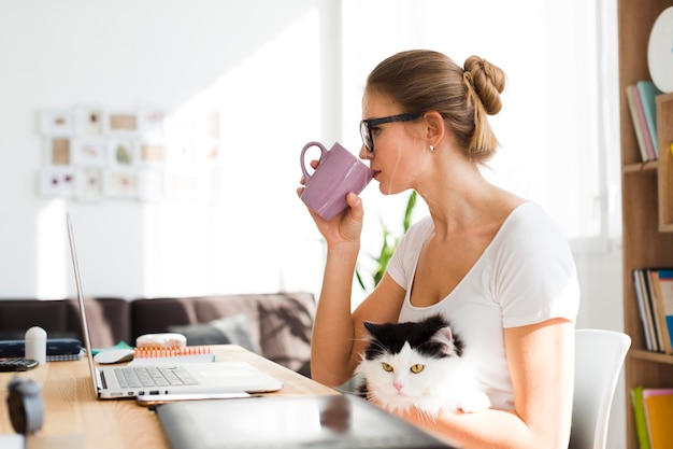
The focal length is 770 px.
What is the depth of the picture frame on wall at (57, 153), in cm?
383.8
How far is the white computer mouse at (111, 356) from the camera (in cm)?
170.7
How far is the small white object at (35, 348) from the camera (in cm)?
166.3
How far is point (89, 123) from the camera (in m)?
3.893
